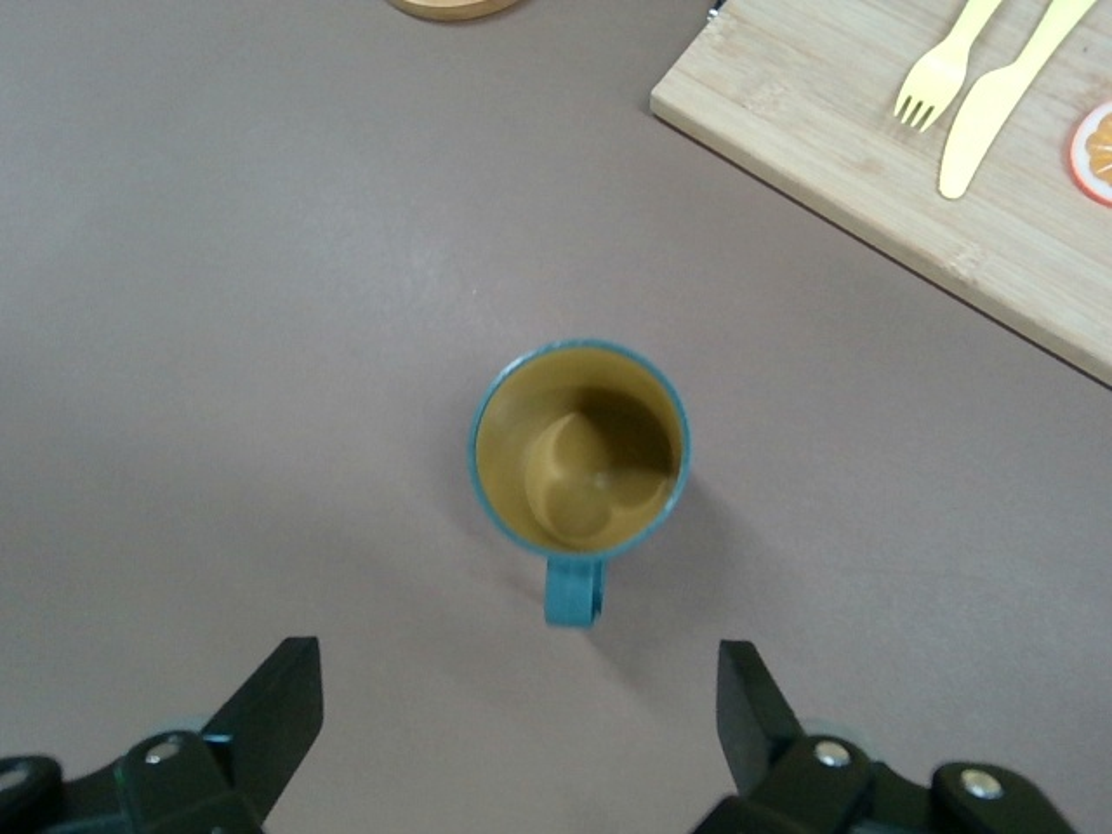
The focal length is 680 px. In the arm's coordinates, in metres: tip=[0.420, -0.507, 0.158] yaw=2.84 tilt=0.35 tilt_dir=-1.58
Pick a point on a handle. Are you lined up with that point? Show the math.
Handle: pixel (577, 577)
Spot straight below the gripper: (579, 636)
Offset right in the picture: about 0.008 m
Offset up in the picture: about 0.025 m
Picture right, in the arm's axes = (cos(yaw), sin(yaw)) = (cos(2.84), sin(2.84)) = (-0.955, 0.297)
Picture up, in the arm's axes = (-sin(yaw), cos(yaw)) = (-0.297, -0.955)
Move = offset right * picture right + offset up * picture up = 0.008 * (-0.955, 0.297) + 0.025 * (-0.297, -0.955) = (-0.015, -0.021) m
Target = tip + move = (0.420, -0.507) + (-0.015, -0.021) = (0.405, -0.528) m
Distance to move = sqrt((-0.015)^2 + (-0.021)^2) = 0.026 m
Lined up (within 0.02 m)? 0.026 >= 0.02, so no
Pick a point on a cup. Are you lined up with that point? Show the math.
Cup: pixel (581, 438)
Spot straight below the gripper: (579, 636)
Offset right in the picture: about 0.004 m
Offset up in the picture: about 0.096 m
Picture right, in the arm's axes = (cos(yaw), sin(yaw)) = (cos(2.84), sin(2.84)) = (-0.955, 0.297)
Picture up, in the arm's axes = (-sin(yaw), cos(yaw)) = (-0.297, -0.955)
Move = offset right * picture right + offset up * picture up = 0.004 * (-0.955, 0.297) + 0.096 * (-0.297, -0.955) = (-0.032, -0.090) m
Target = tip + move = (0.420, -0.507) + (-0.032, -0.090) = (0.388, -0.597) m
Distance to move = sqrt((-0.032)^2 + (-0.090)^2) = 0.096 m
Lined up (within 0.02 m)? 0.096 >= 0.02, so no
